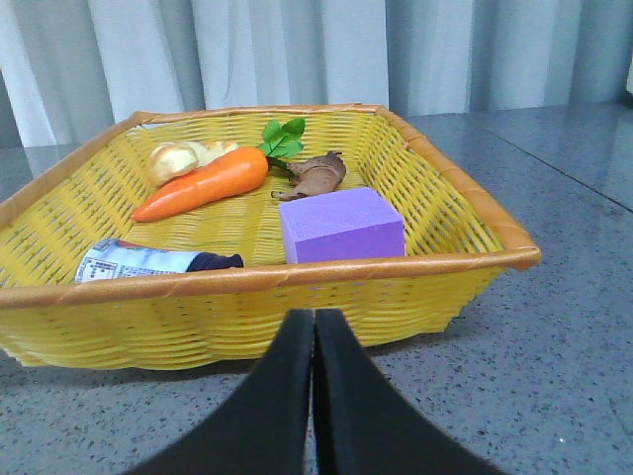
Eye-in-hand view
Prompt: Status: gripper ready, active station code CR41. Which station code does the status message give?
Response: Station code CR41

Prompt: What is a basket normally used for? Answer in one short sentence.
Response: It is used for holding or carrying things.

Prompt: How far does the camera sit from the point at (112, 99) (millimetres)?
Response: 708mm

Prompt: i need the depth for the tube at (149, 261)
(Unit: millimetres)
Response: 264mm

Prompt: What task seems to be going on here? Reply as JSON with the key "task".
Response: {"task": "picking up items from a container or placing items into it"}

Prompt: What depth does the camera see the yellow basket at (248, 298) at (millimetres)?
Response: 219mm

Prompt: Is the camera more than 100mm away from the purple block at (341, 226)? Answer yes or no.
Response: Yes

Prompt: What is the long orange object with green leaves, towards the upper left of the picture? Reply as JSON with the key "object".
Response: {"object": "carrot"}

